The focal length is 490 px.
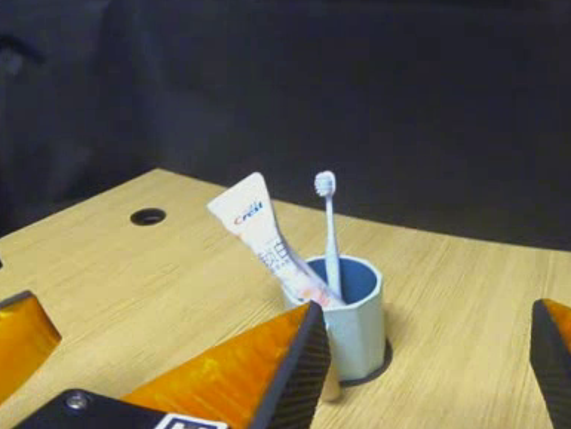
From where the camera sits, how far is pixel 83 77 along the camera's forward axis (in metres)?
0.81

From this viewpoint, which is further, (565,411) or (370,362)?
(370,362)

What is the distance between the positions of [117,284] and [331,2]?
1.494 feet

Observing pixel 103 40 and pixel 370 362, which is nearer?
pixel 370 362

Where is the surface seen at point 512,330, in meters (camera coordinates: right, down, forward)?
(0.212, 0.141, 0.424)

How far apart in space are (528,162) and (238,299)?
0.36 metres

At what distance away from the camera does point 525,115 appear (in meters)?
0.41

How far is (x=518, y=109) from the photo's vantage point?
0.41 metres

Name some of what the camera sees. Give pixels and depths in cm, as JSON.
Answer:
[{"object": "tube", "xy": [261, 242], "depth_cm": 34.5}, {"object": "cup", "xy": [358, 325], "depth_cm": 35.3}]

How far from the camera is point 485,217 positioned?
0.53 m

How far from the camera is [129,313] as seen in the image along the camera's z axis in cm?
52.3

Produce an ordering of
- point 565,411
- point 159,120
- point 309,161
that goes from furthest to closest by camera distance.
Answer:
point 159,120, point 309,161, point 565,411

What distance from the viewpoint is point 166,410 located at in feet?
0.34

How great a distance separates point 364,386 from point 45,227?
0.57 m

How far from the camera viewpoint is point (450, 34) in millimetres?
400

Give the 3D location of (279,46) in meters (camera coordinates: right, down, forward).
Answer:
(-0.013, -0.219, 0.526)

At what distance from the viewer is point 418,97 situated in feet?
1.53

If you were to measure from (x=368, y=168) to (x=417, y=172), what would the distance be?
6.4 cm
